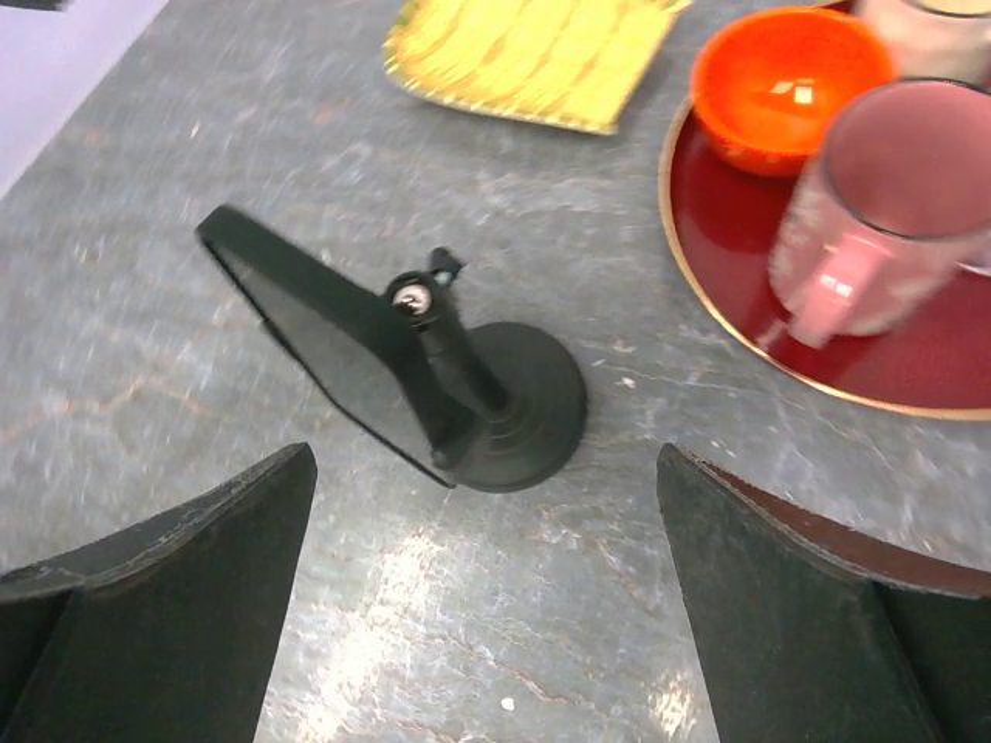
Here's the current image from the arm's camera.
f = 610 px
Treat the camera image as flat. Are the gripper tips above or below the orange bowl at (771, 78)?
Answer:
Below.
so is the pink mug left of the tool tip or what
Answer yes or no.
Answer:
No.
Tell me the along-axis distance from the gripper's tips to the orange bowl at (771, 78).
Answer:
Approximately 31.9cm.
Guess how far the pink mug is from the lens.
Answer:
Approximately 30.4cm.
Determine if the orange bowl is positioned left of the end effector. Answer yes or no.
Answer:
No.
